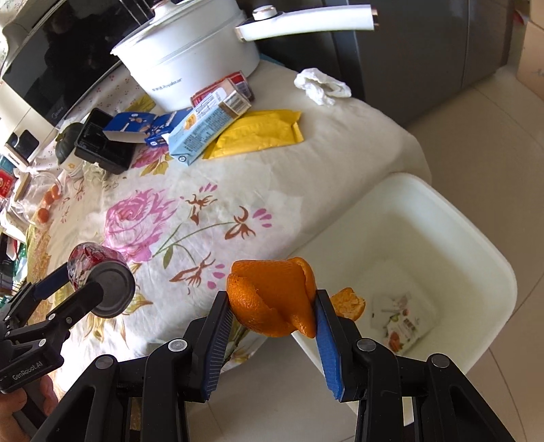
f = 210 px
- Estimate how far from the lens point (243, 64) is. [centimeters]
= 33.9
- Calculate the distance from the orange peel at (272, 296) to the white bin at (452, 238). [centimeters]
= 25.7
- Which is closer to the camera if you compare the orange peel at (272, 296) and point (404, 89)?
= orange peel at (272, 296)
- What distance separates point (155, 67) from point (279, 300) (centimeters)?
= 37.6
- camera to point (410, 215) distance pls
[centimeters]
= 29.7
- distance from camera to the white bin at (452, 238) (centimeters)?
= 23.8
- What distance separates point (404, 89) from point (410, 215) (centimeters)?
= 34.4
